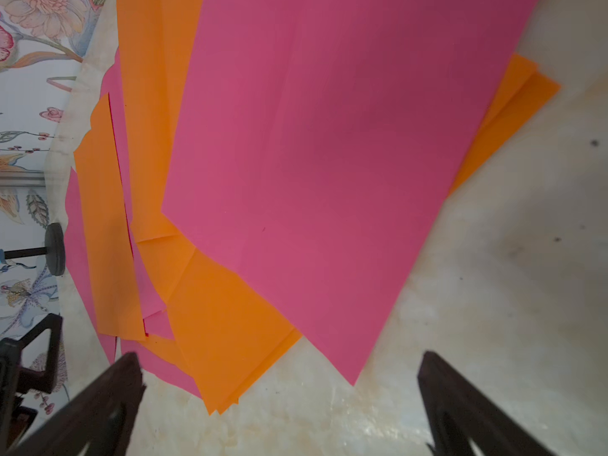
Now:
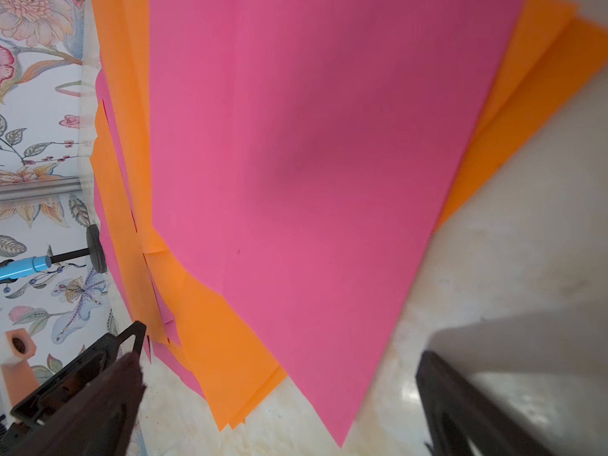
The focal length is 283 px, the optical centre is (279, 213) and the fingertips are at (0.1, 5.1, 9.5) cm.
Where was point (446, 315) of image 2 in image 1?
[435, 281]
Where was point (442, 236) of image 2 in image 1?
[437, 224]
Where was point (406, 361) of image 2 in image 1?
[403, 320]
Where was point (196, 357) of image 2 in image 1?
[190, 345]
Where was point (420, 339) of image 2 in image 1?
[415, 302]
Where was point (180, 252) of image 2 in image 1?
[192, 233]
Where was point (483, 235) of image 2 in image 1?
[464, 221]
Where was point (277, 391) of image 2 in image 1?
[277, 366]
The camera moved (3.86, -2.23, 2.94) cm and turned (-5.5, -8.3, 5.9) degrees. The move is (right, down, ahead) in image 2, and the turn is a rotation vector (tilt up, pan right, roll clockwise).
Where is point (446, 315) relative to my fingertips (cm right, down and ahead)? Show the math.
Match in image 1: (435, 281)
Lens distortion: small
Corrected for the turn = (435, 281) rotated by (5.5, 8.3, -5.9) degrees = (496, 238)
Shift in y = 238 - 315 = -77 px
Pixels from centre = 238 - 213 = 25 px
Depth = (focal length * move down - pixels from centre * move ahead) / shift = (283 * (-2.23) - 25 * 2.94) / (-77) = (-631.09 - 73.5) / (-77) = -704.59 / (-77) = 9.2 cm
Right of the camera: about 5.4 cm
Down from the camera: about 3.1 cm
From the fingertips = (right, down, depth) - fingertips = (5.4, 3.1, 9.2) - (0.1, 5.1, 9.5) = (5.3, -2.0, -0.3) cm
Between the fingers? no
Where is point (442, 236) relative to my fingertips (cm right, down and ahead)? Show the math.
Match in image 1: (437, 224)
Lens distortion: small
Corrected for the turn = (437, 224) rotated by (5.5, 8.3, -5.9) degrees = (496, 176)
Shift in y = 176 - 236 = -60 px
Pixels from centre = 176 - 213 = -37 px
Depth = (focal length * move down - pixels from centre * move ahead) / shift = (283 * (-2.23) - (-37) * 2.94) / (-60) = (-631.09 - (-108.78)) / (-60) = -522.31 / (-60) = 8.7 cm
Right of the camera = (x - centre x) * depth / focal length = (442 - 279) * 8.7 / 283 = 5.0 cm
Down from the camera = (y - centre y) * depth / focal length = (236 - 213) * 8.7 / 283 = 0.7 cm
From the fingertips = (right, down, depth) - fingertips = (5.0, 0.7, 8.7) - (0.1, 5.1, 9.5) = (4.9, -4.4, -0.8) cm
Between the fingers? no
